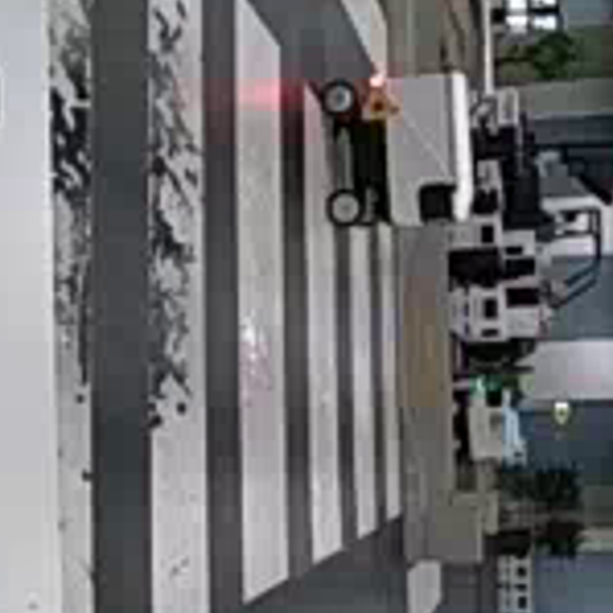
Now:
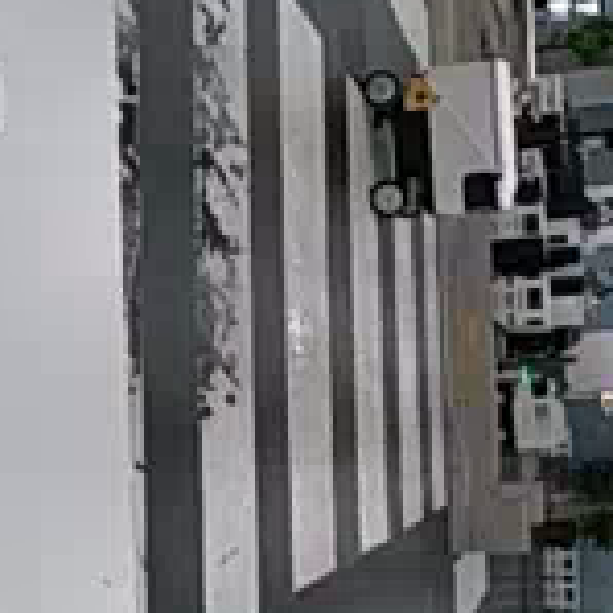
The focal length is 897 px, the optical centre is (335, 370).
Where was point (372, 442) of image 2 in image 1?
[326, 451]
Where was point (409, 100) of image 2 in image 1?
[366, 111]
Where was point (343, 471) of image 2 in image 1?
[296, 480]
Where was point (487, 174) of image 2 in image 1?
[443, 186]
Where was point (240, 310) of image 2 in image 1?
[192, 318]
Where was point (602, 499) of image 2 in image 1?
[556, 508]
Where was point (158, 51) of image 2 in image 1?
[111, 57]
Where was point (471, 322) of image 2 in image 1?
[427, 332]
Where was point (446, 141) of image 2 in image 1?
[403, 152]
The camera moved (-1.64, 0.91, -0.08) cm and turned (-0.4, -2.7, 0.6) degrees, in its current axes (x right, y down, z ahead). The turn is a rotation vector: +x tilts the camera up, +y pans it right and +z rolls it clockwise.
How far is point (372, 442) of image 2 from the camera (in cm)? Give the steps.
Match in image 1: (326, 451)
Lens distortion: small
Without the rotation = (326, 451) rotated by (0.4, 2.7, -0.6) degrees = (369, 445)
Disparity in x = 369 - 372 = -3 px, too small to triangulate
Estimated depth ≈ 429.8 cm
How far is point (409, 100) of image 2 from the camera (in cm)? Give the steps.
Match in image 1: (366, 111)
Lens distortion: small
Without the rotation = (366, 111) rotated by (0.4, 2.7, -0.6) degrees = (406, 103)
Disparity in x = 406 - 409 = -3 px, too small to triangulate
Estimated depth ≈ 433.6 cm
